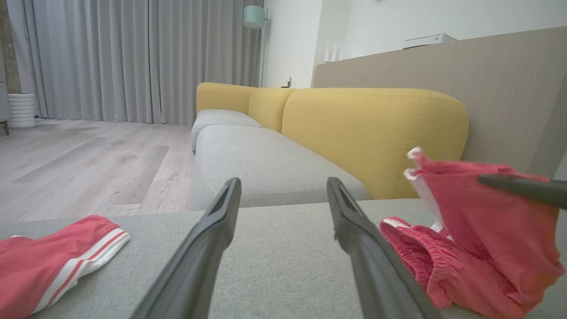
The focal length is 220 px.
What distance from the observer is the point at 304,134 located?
1315 millimetres

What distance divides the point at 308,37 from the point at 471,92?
61.06 inches

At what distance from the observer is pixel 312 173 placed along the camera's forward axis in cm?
73.1

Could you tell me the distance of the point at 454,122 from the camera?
27.32 inches

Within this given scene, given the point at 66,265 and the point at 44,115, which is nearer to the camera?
the point at 66,265

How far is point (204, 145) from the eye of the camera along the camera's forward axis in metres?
1.003

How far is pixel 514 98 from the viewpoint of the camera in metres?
0.643

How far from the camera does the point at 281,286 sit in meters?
0.246

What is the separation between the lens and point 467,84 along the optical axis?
2.525 ft

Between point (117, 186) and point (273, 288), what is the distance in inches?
54.62

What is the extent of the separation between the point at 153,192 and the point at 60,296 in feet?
3.768

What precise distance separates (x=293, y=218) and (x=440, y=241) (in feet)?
0.743

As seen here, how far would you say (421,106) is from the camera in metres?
0.664

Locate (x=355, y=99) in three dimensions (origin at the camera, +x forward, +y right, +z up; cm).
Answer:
(91.8, 30.6, 29.8)

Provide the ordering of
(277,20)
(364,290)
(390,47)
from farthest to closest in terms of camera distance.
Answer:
(277,20), (390,47), (364,290)

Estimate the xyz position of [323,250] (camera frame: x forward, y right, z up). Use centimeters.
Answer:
(31.4, 5.8, -11.9)

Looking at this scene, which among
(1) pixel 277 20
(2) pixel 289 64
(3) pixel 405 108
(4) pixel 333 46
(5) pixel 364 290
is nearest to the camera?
(5) pixel 364 290

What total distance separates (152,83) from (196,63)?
716 millimetres

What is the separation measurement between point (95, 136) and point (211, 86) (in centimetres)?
140.6

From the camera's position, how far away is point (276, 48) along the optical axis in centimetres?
273.3

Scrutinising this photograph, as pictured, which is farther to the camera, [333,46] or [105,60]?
[105,60]

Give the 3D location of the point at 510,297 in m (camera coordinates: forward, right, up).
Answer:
(0.206, 0.234, -0.134)

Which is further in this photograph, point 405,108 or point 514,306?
point 405,108
